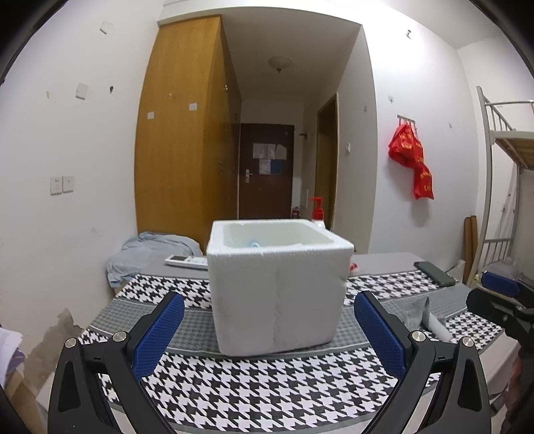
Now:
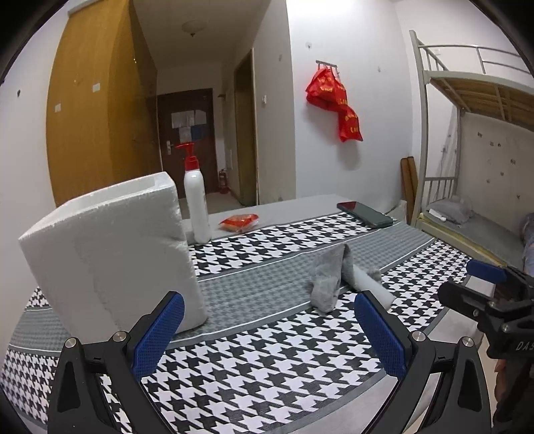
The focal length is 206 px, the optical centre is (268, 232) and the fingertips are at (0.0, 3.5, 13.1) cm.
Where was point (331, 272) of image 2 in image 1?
[416, 315]
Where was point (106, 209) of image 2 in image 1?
[312, 253]
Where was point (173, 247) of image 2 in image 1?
[341, 285]
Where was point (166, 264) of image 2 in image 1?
[332, 296]
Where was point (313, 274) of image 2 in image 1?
[405, 315]
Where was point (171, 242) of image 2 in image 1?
[341, 282]
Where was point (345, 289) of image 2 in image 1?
[422, 328]
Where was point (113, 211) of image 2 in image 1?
[316, 255]
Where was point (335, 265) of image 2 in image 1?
[419, 311]
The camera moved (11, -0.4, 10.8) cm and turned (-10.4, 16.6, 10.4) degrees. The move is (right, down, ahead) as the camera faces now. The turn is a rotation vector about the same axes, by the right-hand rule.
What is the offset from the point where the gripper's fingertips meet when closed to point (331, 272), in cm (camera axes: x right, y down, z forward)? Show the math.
In image 1: (416, 315)
Lens distortion: too large to triangulate
Estimated depth ≈ 25.4 cm
Right of the camera ≈ 8.2 cm
Down from the camera ≈ 5.2 cm
From the fingertips = (right, down, depth) - fingertips = (8.2, 5.2, 25.4) - (0.0, 3.5, 13.1) = (8.2, 1.7, 12.3) cm
If I closed now, would that point be between the fingertips? no
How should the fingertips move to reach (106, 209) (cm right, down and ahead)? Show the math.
In image 1: (312, 253)
Lens distortion: too large to triangulate
Estimated depth ≈ 12.4 cm
Right of the camera ≈ -12.8 cm
Down from the camera ≈ -1.8 cm
From the fingertips = (right, down, depth) - fingertips = (-12.8, -1.8, 12.4) - (0.0, 3.5, 13.1) = (-12.8, -5.3, -0.7) cm
If I closed now, would that point be between the fingertips? no
